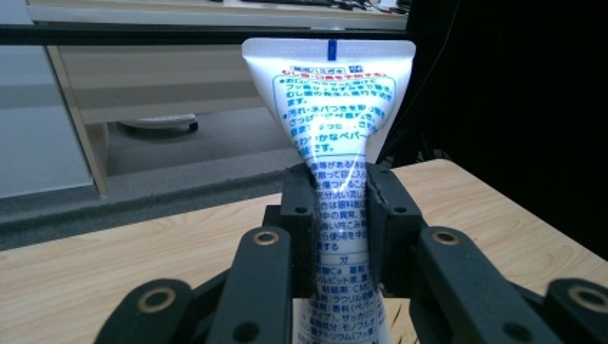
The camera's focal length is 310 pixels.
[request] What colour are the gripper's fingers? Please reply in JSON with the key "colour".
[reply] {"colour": "black"}
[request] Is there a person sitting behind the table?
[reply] No, nobody can be seen behind the table.
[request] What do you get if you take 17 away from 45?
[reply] Taking 17 away from 45 leaves 28.
[request] Give me the direct distance from the surface at <32, 66> to the tube near <337, 144>.
[reply] 137.7 centimetres
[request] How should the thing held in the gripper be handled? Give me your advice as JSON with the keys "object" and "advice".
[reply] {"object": "squeezable tube", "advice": "Grip it gently but firmly, because squeezing too hard could push its contents out."}
